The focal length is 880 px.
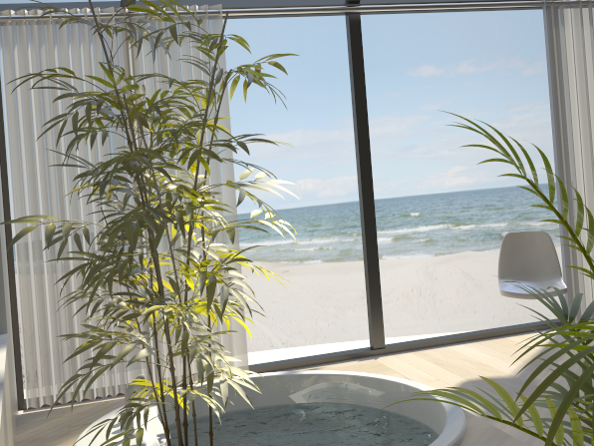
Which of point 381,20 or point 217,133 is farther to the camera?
point 381,20

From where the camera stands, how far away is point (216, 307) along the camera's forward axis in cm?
228

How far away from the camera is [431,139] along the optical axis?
15854mm

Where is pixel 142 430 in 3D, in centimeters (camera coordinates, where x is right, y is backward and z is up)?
(-39, -225, -51)

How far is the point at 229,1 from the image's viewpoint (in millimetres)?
4982

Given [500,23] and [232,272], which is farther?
[500,23]

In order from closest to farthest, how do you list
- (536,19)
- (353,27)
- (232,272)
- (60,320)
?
1. (232,272)
2. (60,320)
3. (353,27)
4. (536,19)

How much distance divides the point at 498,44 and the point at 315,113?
3538 millimetres

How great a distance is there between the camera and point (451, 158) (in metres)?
15.9

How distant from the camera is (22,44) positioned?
455 centimetres

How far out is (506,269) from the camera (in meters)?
5.28

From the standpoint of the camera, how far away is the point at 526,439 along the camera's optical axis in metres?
3.78

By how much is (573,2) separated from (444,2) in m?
0.86

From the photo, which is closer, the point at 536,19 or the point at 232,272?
the point at 232,272

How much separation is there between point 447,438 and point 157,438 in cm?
121

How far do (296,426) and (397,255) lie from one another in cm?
1204

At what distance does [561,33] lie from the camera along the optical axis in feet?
18.0

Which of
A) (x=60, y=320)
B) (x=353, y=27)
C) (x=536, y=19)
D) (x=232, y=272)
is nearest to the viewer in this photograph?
(x=232, y=272)

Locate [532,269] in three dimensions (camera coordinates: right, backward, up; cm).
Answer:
(140, -528, -27)

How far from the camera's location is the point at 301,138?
15.7m

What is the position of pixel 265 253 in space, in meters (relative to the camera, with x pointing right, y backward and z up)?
(-0.55, -15.72, -0.54)

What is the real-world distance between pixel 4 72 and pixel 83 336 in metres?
2.65

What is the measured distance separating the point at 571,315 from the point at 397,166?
14163 millimetres
